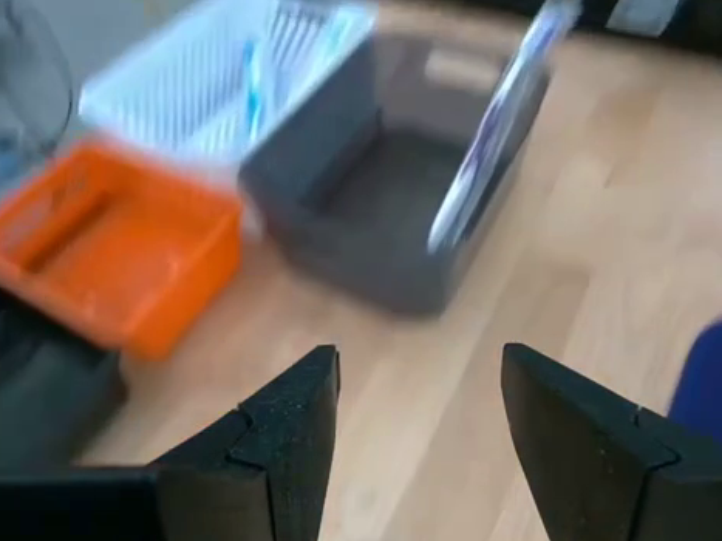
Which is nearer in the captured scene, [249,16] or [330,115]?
[330,115]

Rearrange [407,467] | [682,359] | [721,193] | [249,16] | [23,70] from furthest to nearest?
[23,70], [249,16], [721,193], [682,359], [407,467]

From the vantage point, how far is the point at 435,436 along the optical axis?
272mm

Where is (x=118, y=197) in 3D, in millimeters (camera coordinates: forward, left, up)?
(381, 184, 56)

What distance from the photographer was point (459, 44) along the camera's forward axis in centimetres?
35.6

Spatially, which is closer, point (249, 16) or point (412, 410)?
point (412, 410)

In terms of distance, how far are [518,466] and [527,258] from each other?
13.8 cm

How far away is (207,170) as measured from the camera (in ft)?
0.997

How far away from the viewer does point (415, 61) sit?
0.379 meters

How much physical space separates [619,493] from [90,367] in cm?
32.2

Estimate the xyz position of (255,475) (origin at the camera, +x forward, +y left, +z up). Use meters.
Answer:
(0.057, 0.012, -0.023)

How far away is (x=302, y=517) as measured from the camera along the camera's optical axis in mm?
75

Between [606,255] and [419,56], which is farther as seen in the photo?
[419,56]

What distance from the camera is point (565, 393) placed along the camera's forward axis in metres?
0.079

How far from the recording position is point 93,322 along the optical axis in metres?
0.264

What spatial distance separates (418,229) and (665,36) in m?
0.318

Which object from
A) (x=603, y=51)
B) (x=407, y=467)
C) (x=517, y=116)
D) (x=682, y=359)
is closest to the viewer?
(x=407, y=467)

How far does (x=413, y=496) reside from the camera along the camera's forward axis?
25.4cm

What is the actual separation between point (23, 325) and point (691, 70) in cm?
57.6

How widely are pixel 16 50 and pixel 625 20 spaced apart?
2.644 metres

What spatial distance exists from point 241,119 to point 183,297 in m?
0.210

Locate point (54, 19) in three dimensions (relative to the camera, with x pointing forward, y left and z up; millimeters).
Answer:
(2399, 1459, 1198)

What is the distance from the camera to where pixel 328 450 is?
9.3cm
